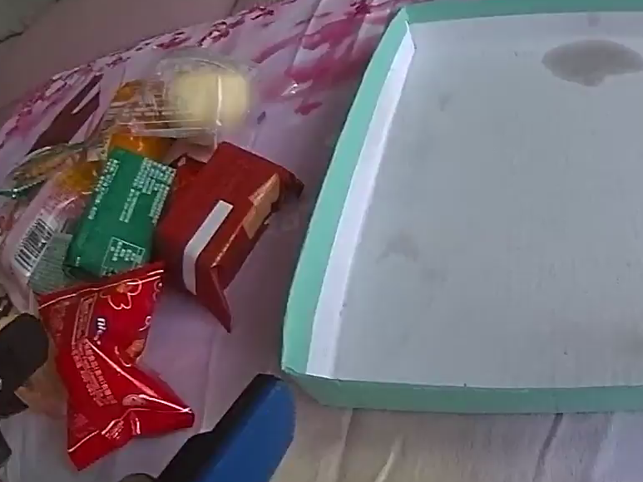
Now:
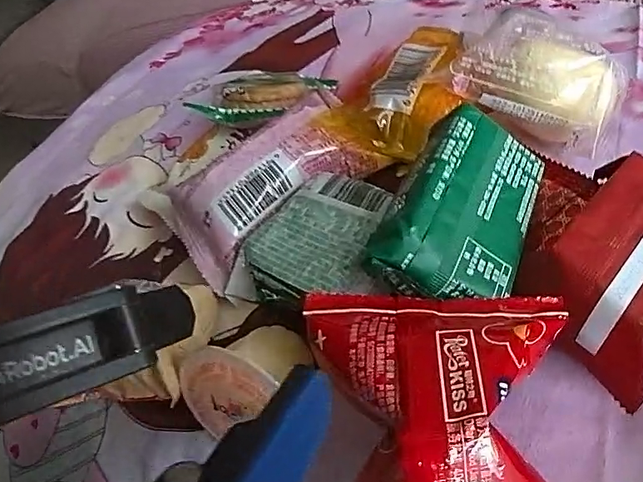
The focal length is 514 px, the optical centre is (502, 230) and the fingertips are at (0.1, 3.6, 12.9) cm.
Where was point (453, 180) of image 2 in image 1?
[102, 203]
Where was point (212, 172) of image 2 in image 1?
[10, 237]
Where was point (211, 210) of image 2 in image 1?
[12, 264]
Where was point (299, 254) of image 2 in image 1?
[49, 275]
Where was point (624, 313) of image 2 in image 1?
[196, 262]
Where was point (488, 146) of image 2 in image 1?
[129, 171]
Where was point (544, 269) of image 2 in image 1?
[158, 245]
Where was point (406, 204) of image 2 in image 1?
[77, 227]
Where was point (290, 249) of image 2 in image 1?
[46, 274]
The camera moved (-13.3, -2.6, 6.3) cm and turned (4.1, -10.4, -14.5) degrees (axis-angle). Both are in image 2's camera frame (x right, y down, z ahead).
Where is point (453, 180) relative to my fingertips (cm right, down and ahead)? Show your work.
Match in image 1: (102, 203)
Lens distortion: too large to triangulate
Depth by eye: about 16.3 cm
Right of the camera = (x - centre x) * depth / focal length = (453 - 502) * 16.3 / 514 = -1.6 cm
Down from the camera = (y - centre y) * depth / focal length = (180 - 230) * 16.3 / 514 = -1.6 cm
From the fingertips = (right, down, depth) - fingertips = (-1.6, -1.6, 16.3) - (0.1, 3.6, 12.9) = (-1.7, -5.2, 3.4) cm
Between the fingers? no
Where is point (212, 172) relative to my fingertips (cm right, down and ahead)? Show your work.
Match in image 1: (10, 237)
Lens distortion: too large to triangulate
Depth by eye: about 19.9 cm
Right of the camera: about -12.8 cm
Down from the camera: about -2.6 cm
From the fingertips = (right, down, depth) - fingertips = (-12.8, -2.6, 19.9) - (0.1, 3.6, 12.9) = (-12.9, -6.2, 7.0) cm
Between the fingers? no
